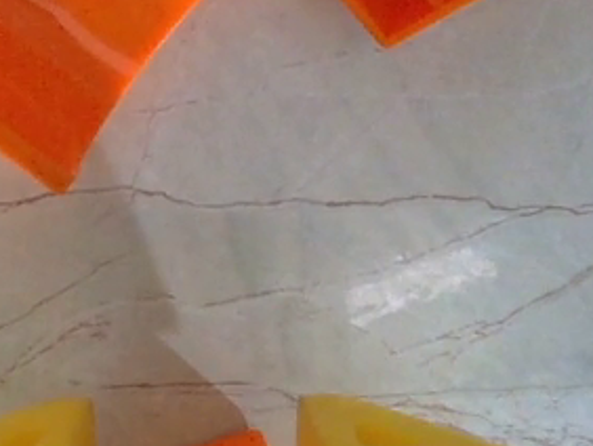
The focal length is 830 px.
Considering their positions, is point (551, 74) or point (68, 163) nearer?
point (68, 163)

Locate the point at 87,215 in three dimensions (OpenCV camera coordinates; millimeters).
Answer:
(-24, -1, 92)

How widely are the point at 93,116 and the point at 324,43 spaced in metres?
0.030

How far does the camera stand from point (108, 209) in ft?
0.304

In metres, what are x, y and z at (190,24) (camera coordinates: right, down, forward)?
(-0.012, -0.022, 0.089)

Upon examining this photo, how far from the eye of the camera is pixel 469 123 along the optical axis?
0.334 ft

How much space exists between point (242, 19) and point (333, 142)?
0.059 ft

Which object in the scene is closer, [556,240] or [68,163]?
[68,163]

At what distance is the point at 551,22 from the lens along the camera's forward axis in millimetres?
101

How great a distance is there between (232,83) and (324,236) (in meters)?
0.022

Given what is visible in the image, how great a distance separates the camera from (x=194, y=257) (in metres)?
0.097

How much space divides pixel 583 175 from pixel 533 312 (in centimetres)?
1.8

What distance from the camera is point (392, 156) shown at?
100 mm

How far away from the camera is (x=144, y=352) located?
99 mm

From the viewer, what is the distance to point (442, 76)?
99 millimetres

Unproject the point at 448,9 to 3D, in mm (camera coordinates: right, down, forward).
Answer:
(15, -22, 84)

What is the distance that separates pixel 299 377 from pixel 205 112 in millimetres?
35

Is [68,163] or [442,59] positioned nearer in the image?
[68,163]

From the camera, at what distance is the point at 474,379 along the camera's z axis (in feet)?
0.366

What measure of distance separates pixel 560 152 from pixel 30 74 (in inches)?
2.58

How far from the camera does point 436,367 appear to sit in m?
0.109
